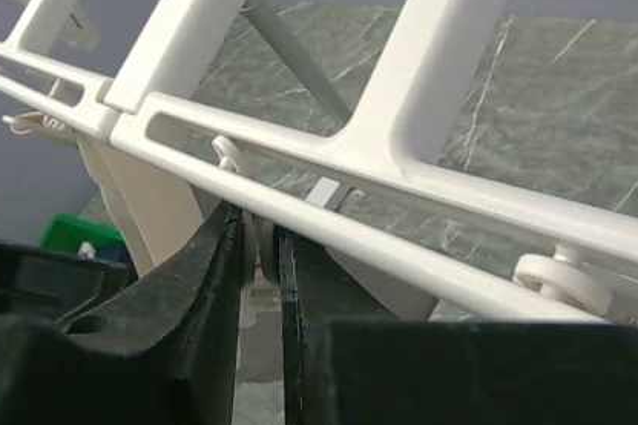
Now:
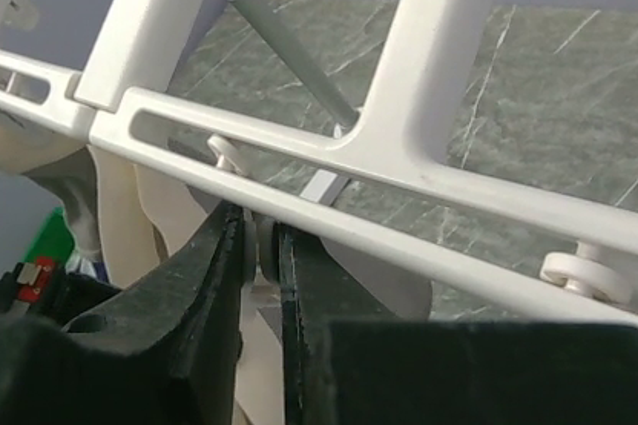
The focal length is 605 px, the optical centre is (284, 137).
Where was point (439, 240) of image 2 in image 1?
[442, 244]
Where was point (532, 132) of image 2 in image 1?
[532, 139]
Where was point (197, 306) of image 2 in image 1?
on the gripper
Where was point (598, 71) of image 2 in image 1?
[595, 80]
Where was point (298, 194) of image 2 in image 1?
[302, 198]
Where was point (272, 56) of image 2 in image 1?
[272, 62]
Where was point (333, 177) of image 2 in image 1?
[336, 185]
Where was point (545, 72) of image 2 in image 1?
[543, 81]
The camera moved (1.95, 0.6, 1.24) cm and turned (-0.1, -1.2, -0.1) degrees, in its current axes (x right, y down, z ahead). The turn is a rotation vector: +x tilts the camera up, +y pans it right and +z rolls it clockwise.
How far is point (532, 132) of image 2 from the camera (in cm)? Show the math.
Match in image 1: (532, 139)
Lens distortion: small
Corrected for the turn = (532, 139) rotated by (0.1, 1.2, 0.1) degrees = (547, 138)
Parallax in x = 547 - 532 = 15 px
Pixels from centre = 547 - 284 = 263 px
Depth = (focal length * move right - pixels from centre * move ahead) / parallax = (605 * 1.95 - 263 * 1.24) / 15 = (1179.75 - 326.12) / 15 = 853.63 / 15 = 56.9 cm
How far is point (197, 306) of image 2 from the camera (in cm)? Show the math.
Match in image 1: it moves with the camera, so can't triangulate
Depth by eye ≈ 8.3 cm
